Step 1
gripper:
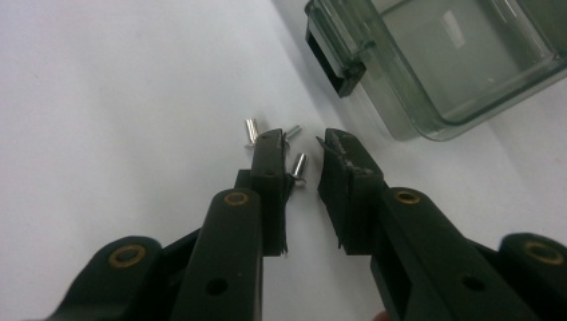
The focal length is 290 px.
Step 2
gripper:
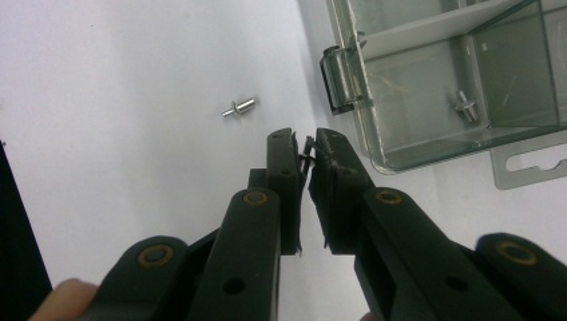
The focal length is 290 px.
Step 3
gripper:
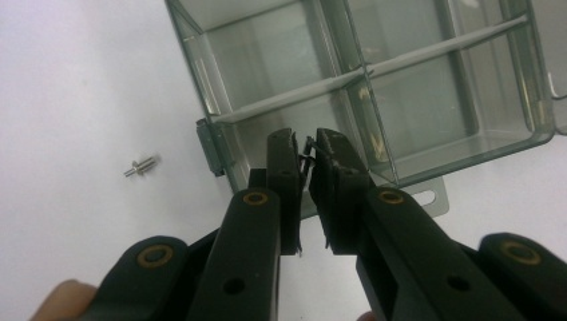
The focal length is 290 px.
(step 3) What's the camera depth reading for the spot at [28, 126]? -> approx. 15.7 cm
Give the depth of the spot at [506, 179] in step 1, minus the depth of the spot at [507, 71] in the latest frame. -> -4.5 cm
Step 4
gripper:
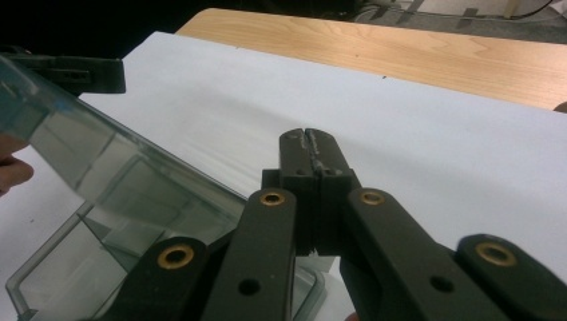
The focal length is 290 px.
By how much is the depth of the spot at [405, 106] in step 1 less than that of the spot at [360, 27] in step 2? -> 6.7 cm
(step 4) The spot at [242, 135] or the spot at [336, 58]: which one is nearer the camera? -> the spot at [242, 135]
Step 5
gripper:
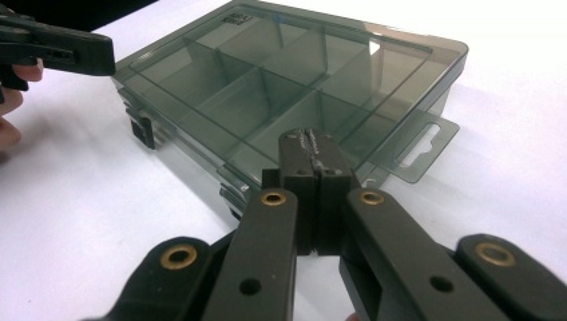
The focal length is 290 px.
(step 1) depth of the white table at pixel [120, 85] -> approx. 12.2 cm
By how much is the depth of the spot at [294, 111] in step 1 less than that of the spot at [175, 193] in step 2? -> 4.2 cm
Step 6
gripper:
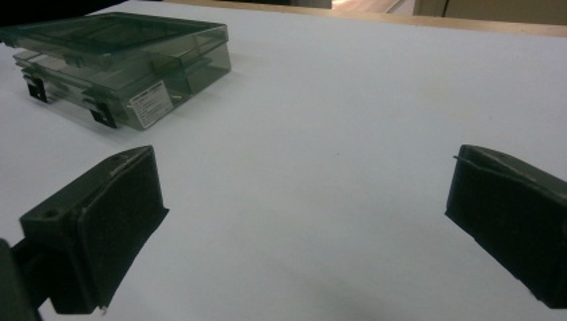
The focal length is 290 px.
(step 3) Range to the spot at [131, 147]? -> approx. 15.8 cm
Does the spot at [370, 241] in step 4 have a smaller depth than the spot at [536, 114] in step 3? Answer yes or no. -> yes
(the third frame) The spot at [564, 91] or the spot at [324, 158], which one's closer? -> the spot at [324, 158]
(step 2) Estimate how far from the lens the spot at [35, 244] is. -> approx. 16.4 cm
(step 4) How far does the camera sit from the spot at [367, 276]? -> approx. 6.8 cm
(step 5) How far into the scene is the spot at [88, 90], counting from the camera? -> approx. 29.6 cm
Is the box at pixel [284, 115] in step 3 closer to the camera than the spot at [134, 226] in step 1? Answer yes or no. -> no
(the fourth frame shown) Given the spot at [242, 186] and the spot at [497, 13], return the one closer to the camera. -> the spot at [242, 186]
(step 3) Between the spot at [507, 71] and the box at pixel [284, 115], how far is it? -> approx. 11.9 cm
